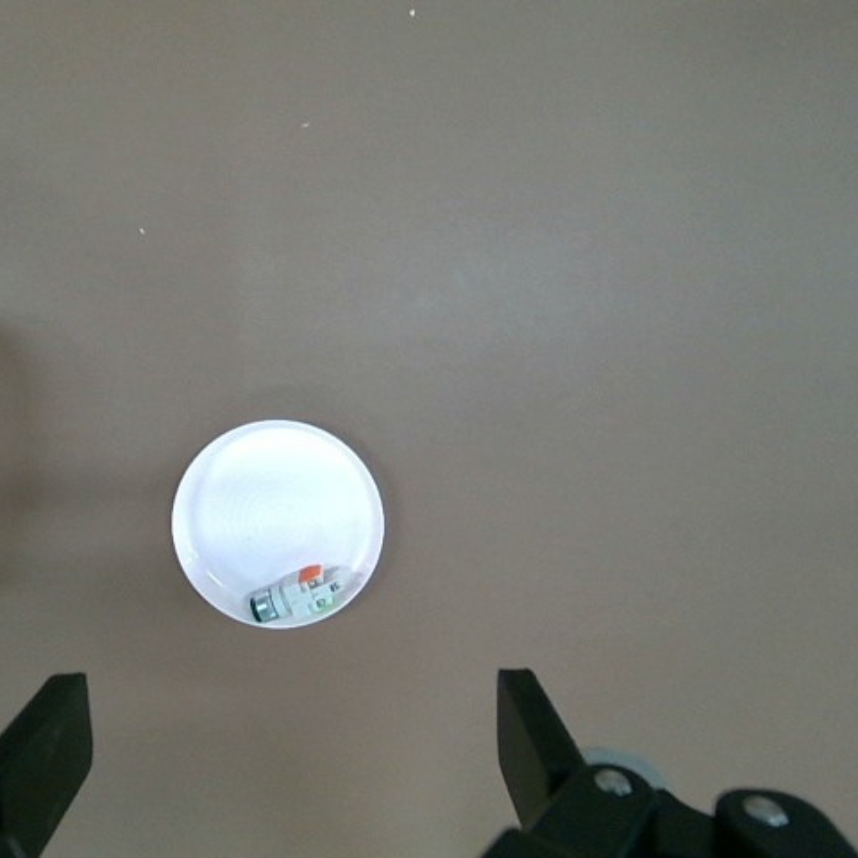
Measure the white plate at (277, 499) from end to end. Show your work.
True size ≈ 18.1 cm
Opposite edges: (203, 450), (351, 598)
Size in the image = √((351 − 203)² + (598 − 450)²) = 209 px
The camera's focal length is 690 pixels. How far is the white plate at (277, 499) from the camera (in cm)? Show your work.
Distance = focal length × true size ÷ size in the image = 690 × 18.1 ÷ 209 = 59.8 cm
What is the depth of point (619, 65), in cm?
58.0
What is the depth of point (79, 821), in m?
0.645
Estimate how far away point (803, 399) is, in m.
0.602
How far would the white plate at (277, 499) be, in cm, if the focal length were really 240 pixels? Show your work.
Distance = focal length × true size ÷ size in the image = 240 × 18.1 ÷ 209 = 20.8 cm
